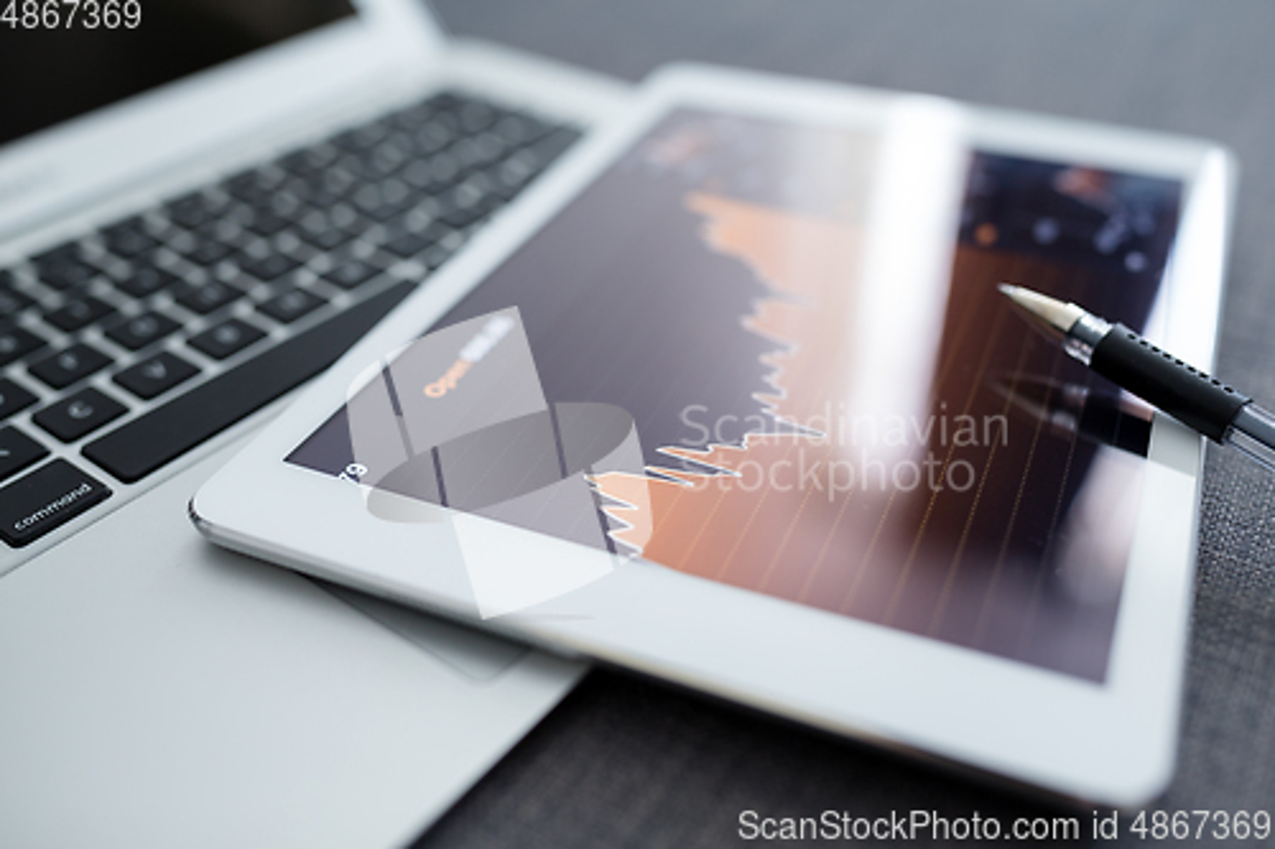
To fit around the black pen barrel at (1166, 383), the fingers should spread 0.01m.
